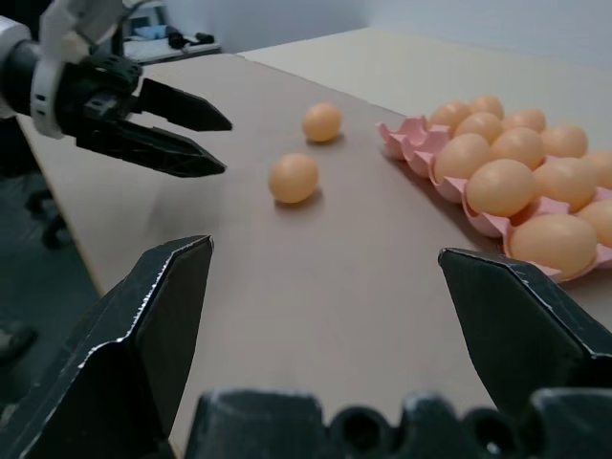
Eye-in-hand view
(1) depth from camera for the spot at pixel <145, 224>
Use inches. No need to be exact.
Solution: 12 inches
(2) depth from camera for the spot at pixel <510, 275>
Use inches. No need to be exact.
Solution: 3 inches
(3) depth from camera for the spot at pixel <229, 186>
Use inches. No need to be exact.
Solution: 13 inches
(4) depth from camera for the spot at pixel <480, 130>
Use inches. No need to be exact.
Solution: 13 inches
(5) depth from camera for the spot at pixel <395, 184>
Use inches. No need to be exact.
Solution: 13 inches
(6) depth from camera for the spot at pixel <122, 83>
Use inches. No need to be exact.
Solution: 10 inches
